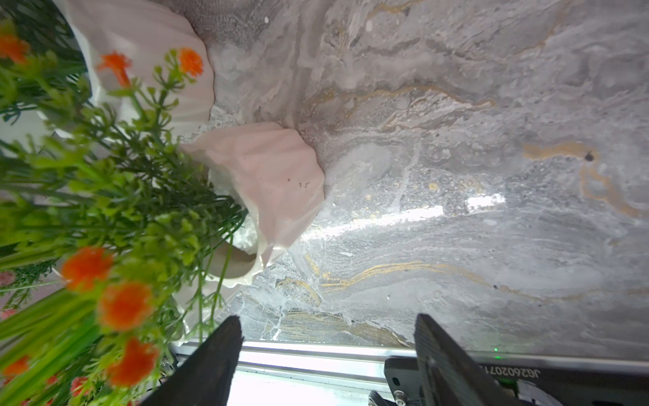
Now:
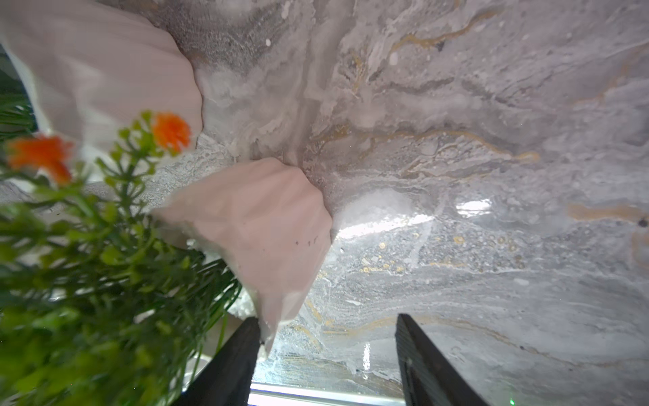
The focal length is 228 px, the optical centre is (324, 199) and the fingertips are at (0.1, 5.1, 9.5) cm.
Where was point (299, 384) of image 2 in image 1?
[302, 339]
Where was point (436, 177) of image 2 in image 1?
[410, 129]
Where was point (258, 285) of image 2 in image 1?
[255, 205]
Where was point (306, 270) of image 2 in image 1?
[298, 205]
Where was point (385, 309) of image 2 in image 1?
[373, 258]
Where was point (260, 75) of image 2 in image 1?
[260, 49]
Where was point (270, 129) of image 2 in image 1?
[270, 96]
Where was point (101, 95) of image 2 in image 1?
[136, 62]
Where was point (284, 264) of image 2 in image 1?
[276, 192]
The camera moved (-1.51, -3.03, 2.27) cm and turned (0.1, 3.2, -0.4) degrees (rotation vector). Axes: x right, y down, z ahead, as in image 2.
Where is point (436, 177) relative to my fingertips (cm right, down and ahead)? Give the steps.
In image 1: (410, 129)
Lens distortion: small, but non-square pixels can throw off triangulation
Depth ≈ 12.9 cm
Right of the camera = (x − centre x) × depth ÷ focal length = (436 − 324) × 12.9 ÷ 228 = 6.3 cm
Down from the camera = (y − centre y) × depth ÷ focal length = (177 − 199) × 12.9 ÷ 228 = -1.2 cm
Offset = (right, down, depth) − fingertips = (6.3, -1.2, 12.9) − (0.1, 5.1, 9.5) = (6.2, -6.3, 3.4) cm
Between the fingers? no
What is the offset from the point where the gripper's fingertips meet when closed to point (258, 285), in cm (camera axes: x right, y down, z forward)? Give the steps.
In image 1: (255, 205)
Lens distortion: small
Without the rotation = (255, 205) rotated by (-0.1, -3.2, 0.4) degrees = (241, 205)
Parallax in y = 205 − 285 = -80 px
Pixels from centre = 205 − 199 = 6 px
Depth = (focal length × move down − pixels from centre × move ahead) ÷ parallax = (228 × (-3.03) − 6 × 2.27) ÷ (-80) = (-690.84 − 13.62) ÷ (-80) = -704.46 ÷ (-80) = 8.8 cm
Right of the camera ≈ -2.6 cm
Down from the camera ≈ 3.1 cm
Offset = (right, down, depth) − fingertips = (-2.6, 3.1, 8.8) − (0.1, 5.1, 9.5) = (-2.7, -2.0, -0.7) cm
Between the fingers? no
